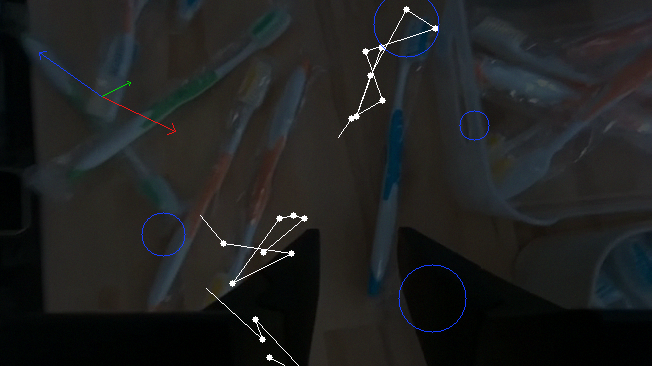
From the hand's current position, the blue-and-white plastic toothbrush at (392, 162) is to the right.
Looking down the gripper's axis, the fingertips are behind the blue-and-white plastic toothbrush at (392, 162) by 11.0cm.
